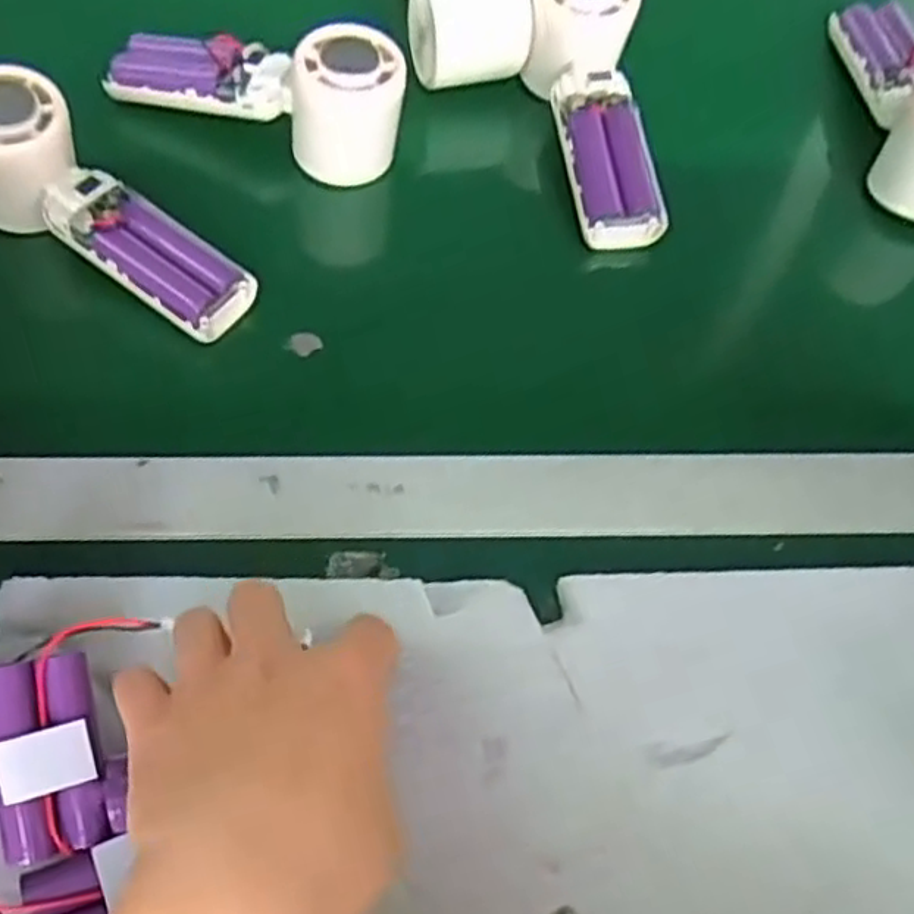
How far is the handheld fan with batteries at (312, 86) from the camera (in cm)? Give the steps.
Endpoints: (128, 39), (394, 147)
Actual span ≈ 15.1 cm
Span in the image = sqrt((394 - 128)^2 + (147 - 39)^2) = 287 px
Focal length ≈ 900 px
Depth = focal length * actual span / span in the image = 900 * 15.1 / 287 = 47.4 cm
